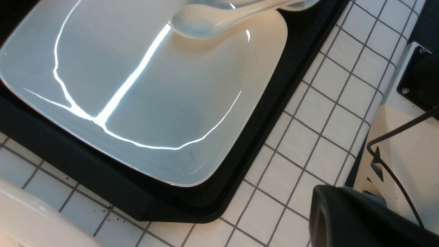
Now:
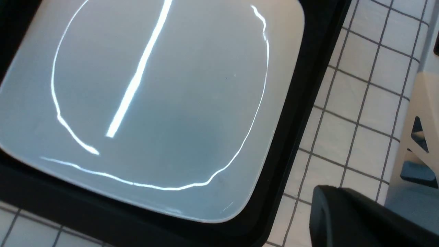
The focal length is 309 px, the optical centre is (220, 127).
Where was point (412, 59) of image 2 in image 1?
[377, 91]
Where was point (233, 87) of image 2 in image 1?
[218, 79]
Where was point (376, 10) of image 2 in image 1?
[352, 44]
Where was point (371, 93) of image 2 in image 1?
[337, 112]
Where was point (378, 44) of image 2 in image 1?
[350, 72]
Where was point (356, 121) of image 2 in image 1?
[319, 133]
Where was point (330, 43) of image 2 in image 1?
[308, 62]
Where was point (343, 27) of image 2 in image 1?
[320, 52]
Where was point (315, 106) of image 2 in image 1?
[285, 112]
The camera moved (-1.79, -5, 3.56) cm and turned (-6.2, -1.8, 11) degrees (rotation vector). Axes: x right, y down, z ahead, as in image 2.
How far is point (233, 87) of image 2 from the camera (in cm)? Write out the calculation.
Match in image 1: (218, 79)
Lens distortion: small
With the camera's turn undone = (218, 79) rotated by (6.2, 1.8, -11) degrees = (215, 45)
Shift in y = 45 - 87 = -42 px
Pixels from centre = 45 - 127 = -82 px
Depth = (focal length * move down - pixels from centre * move ahead) / shift = (309 * (-5) - (-82) * 3.56) / (-42) = (-1545 - (-291.92)) / (-42) = -1253.08 / (-42) = 29.8 cm
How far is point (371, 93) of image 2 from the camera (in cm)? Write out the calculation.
Match in image 1: (337, 112)
Lens distortion: small
With the camera's turn undone = (337, 112) rotated by (6.2, 1.8, -11) degrees = (342, 54)
Shift in y = 54 - 93 = -39 px
Pixels from centre = 54 - 127 = -73 px
Depth = (focal length * move down - pixels from centre * move ahead) / shift = (309 * (-5) - (-73) * 3.56) / (-39) = (-1545 - (-259.88)) / (-39) = -1285.12 / (-39) = 33.0 cm
